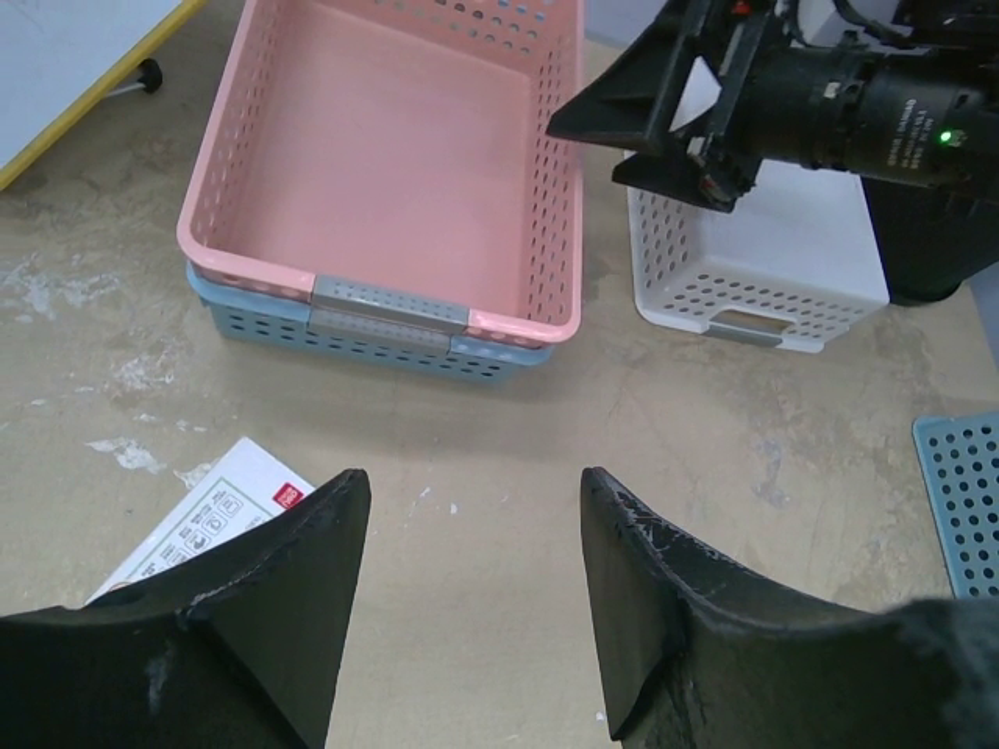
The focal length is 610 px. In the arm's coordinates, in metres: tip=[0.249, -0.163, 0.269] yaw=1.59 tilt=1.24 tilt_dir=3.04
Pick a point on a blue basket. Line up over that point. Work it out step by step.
Blue basket: pixel (247, 315)
Where the gripper would land: (347, 569)
Offset right in the image ~ -0.075 m
Offset up in the image ~ 0.122 m
Image right, in the arm's axes = (cos(yaw), sin(yaw)) = (cos(1.59), sin(1.59)) = (-0.019, 1.000)
Image up, in the arm's axes = (-sin(yaw), cos(yaw)) = (-1.000, -0.019)
Move = offset right * image right + offset up * image up = -0.075 * (-0.019, 1.000) + 0.122 * (-1.000, -0.019) = (-0.121, -0.077) m
New position = tip + move = (0.249, -0.163) + (-0.121, -0.077) = (0.128, -0.240) m
Distance to move = sqrt((-0.121)**2 + (-0.077)**2) = 0.143 m
Lined up before the move (within 0.02 m)? 0.143 >= 0.02, so no
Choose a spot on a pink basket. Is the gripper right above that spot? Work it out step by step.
Pink basket: pixel (380, 164)
Where the gripper would land: (347, 569)
Offset right in the image ~ -0.010 m (measured in the arm's xy plane; from this camera angle, the point appears right of the landing spot)
Offset up in the image ~ 0.275 m
Image right, in the arm's axes = (cos(yaw), sin(yaw)) = (cos(1.59), sin(1.59)) = (-0.019, 1.000)
Image up, in the arm's axes = (-sin(yaw), cos(yaw)) = (-1.000, -0.019)
Move = offset right * image right + offset up * image up = -0.010 * (-0.019, 1.000) + 0.275 * (-1.000, -0.019) = (-0.275, -0.015) m
New position = tip + move = (0.249, -0.163) + (-0.275, -0.015) = (-0.026, -0.178) m
Distance to move = sqrt((-0.275)**2 + (-0.015)**2) = 0.275 m
Lined up (within 0.02 m)? 0.275 >= 0.02, so no
